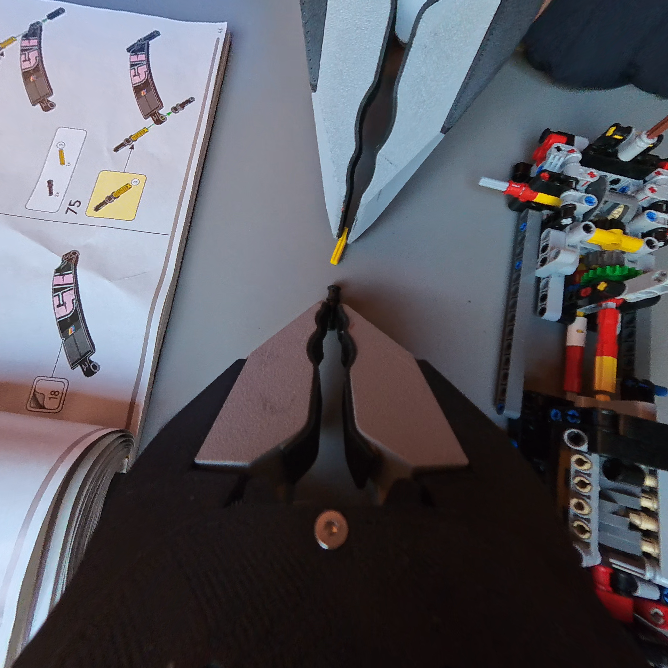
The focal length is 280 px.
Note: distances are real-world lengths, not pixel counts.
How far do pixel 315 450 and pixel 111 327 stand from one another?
130 millimetres

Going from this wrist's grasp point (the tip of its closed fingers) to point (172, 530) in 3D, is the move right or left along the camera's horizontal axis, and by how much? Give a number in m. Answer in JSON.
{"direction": "left", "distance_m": 0.030}

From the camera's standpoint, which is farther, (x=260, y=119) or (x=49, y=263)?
(x=260, y=119)

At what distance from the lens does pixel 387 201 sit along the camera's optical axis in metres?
0.14

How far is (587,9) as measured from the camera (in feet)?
0.52

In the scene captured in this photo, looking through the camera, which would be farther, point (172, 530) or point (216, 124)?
point (216, 124)

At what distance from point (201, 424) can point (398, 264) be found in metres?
0.13

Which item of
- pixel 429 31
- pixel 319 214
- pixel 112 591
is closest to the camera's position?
pixel 112 591

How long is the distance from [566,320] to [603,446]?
0.253ft

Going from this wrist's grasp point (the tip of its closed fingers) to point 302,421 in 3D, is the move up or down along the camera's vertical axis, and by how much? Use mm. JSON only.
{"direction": "down", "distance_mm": 38}

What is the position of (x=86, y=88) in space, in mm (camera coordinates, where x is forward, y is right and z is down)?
(170, -150, -149)

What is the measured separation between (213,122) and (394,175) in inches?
5.04

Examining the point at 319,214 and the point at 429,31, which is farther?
the point at 319,214

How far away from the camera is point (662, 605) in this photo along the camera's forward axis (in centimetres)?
10.7

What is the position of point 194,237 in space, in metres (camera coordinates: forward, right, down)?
(0.160, -0.080, -0.055)

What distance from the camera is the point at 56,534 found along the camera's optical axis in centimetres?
9.8

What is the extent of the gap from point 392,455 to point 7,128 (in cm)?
26.7

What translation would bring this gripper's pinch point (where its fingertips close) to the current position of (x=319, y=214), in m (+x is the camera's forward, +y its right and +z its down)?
(0.014, -0.008, -0.056)

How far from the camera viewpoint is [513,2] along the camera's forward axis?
0.325ft

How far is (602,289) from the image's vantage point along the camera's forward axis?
0.13m

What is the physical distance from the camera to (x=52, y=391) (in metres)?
0.13

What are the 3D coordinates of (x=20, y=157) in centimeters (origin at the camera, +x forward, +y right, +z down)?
(15.8, -17.7, -9.9)

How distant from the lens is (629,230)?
0.15m

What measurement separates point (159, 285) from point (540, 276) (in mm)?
213

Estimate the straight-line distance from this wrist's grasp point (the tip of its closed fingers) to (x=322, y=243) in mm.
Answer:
39

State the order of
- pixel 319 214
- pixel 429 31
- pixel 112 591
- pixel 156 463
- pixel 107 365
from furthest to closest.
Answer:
pixel 319 214, pixel 107 365, pixel 429 31, pixel 156 463, pixel 112 591

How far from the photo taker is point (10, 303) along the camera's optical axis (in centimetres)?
14.1
